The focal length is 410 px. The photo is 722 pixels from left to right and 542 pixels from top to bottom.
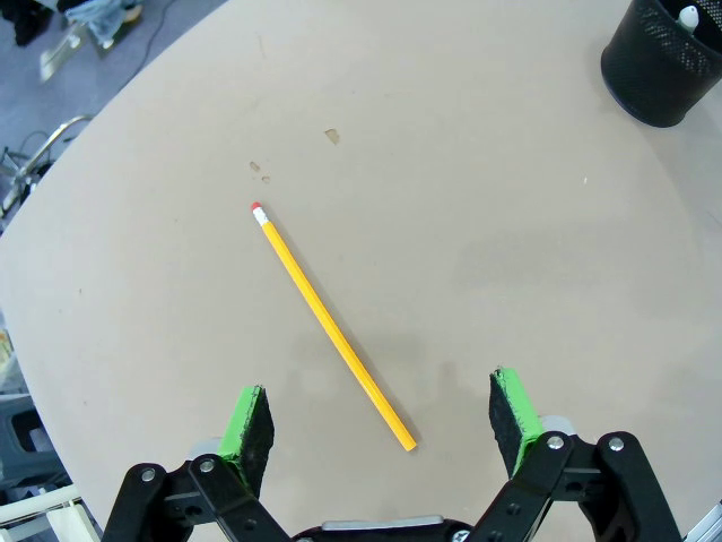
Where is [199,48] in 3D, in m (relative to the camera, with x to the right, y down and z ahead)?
(-0.138, -0.191, 0.295)

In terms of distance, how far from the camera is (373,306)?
0.25 meters

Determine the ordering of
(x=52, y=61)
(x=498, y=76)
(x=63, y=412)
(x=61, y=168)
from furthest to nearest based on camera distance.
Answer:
(x=52, y=61) → (x=61, y=168) → (x=63, y=412) → (x=498, y=76)

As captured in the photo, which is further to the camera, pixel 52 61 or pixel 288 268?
pixel 52 61

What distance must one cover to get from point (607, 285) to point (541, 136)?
0.347 ft

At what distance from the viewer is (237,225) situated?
0.27 metres

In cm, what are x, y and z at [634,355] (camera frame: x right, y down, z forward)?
(17.5, 5.4, 21.7)

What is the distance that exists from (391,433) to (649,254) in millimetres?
204

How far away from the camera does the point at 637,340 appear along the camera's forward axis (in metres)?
0.22

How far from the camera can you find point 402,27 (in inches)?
10.53

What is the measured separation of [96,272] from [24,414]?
120.0 cm

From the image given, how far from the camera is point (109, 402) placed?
273 millimetres

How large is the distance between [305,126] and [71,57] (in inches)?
78.71

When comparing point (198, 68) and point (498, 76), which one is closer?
point (498, 76)

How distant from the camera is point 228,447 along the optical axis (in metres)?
0.10

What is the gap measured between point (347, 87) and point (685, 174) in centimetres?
25.3

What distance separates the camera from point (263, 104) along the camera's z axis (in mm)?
277

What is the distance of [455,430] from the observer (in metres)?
0.23

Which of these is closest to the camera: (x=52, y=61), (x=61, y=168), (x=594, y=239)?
(x=594, y=239)

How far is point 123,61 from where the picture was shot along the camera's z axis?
4.377ft

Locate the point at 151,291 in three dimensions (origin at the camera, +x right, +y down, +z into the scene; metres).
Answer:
(-0.154, 0.015, 0.275)

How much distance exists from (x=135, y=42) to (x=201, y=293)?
5.476 feet

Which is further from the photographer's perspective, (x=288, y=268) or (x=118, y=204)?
(x=118, y=204)
